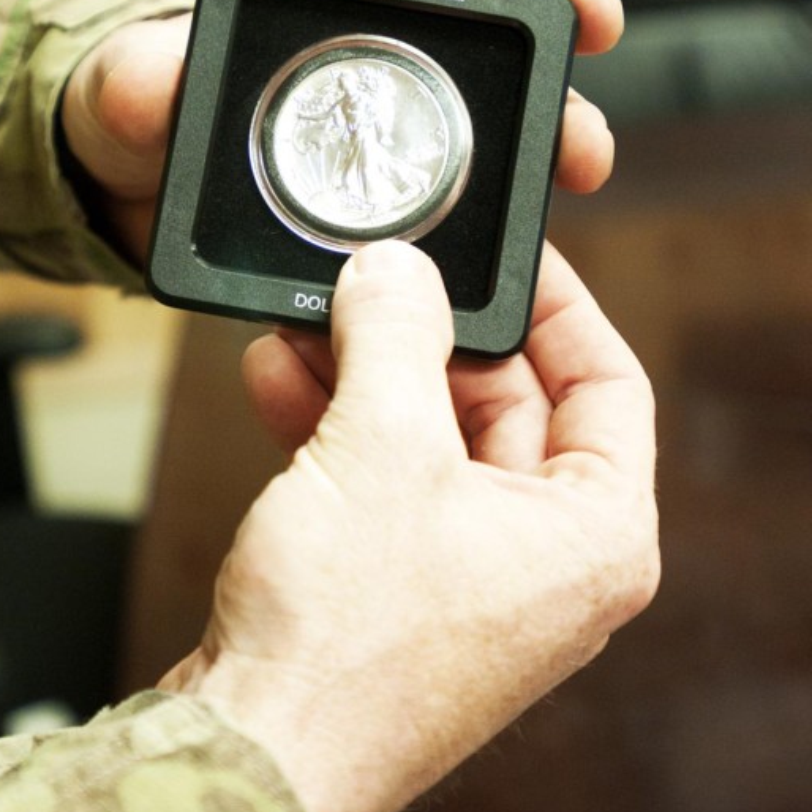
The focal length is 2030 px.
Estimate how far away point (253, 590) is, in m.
0.341
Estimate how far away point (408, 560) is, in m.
0.343
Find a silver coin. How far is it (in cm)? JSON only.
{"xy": [360, 142], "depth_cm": 40.4}
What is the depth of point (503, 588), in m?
0.348
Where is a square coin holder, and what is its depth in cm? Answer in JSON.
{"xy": [362, 135], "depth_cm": 40.4}
